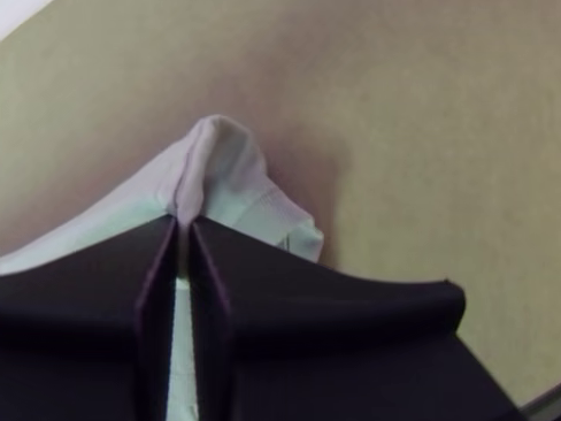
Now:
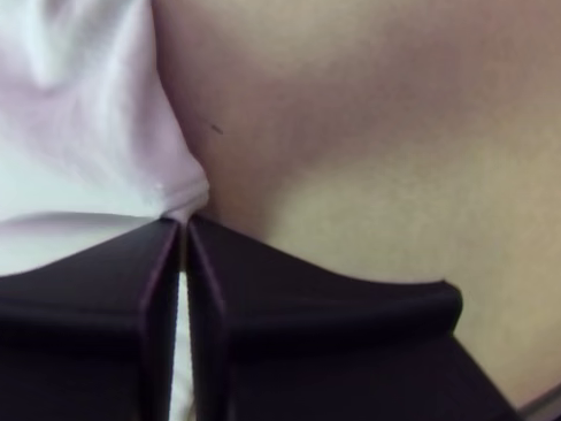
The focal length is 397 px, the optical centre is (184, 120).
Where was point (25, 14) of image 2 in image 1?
out of view
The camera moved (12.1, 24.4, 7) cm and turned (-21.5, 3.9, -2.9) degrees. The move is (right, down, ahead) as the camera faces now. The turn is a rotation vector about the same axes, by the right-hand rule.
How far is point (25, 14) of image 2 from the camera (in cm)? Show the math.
In image 1: out of view, so can't triangulate
Depth by eye ≈ 13.1 cm
